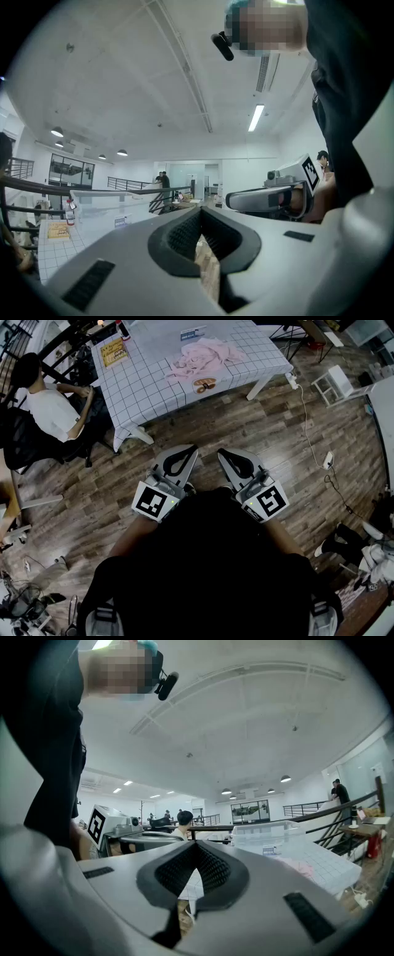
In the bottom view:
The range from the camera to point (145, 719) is 1.63 m.
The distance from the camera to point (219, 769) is 4.95 m.
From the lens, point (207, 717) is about 2.04 m away.
